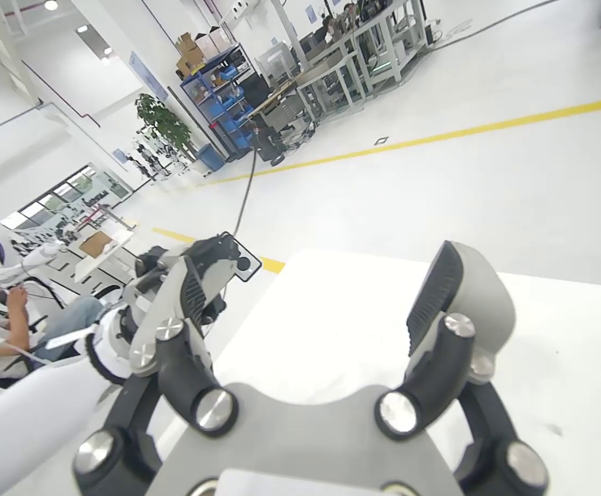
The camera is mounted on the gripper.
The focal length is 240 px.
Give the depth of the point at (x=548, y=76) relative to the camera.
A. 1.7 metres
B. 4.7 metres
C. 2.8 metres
A
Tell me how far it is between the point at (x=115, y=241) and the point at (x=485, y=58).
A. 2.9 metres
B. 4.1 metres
B
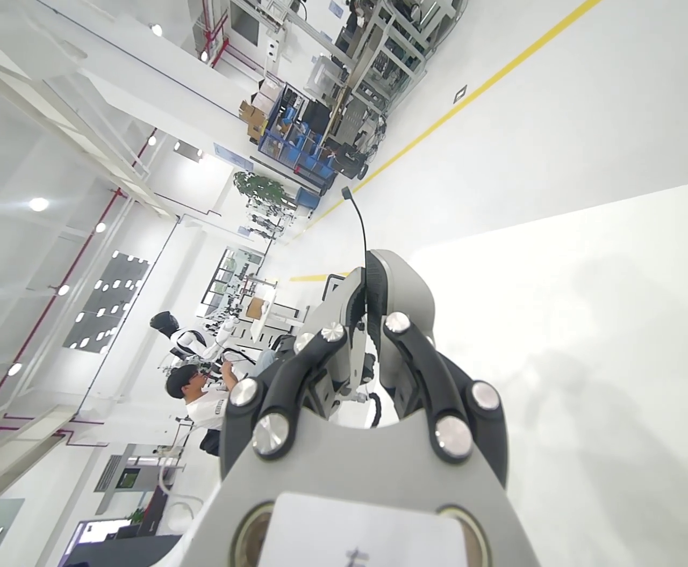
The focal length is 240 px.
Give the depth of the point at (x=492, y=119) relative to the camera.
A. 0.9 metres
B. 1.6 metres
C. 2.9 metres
B
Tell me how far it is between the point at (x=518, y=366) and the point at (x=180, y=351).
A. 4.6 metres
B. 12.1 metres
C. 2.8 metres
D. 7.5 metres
C
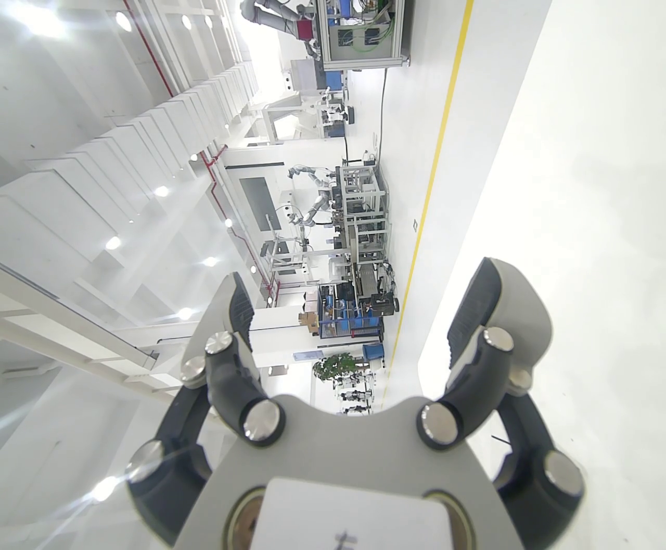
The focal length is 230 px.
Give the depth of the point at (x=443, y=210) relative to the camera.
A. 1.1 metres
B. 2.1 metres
B
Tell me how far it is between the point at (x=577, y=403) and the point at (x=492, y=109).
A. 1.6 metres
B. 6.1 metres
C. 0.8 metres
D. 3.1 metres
A
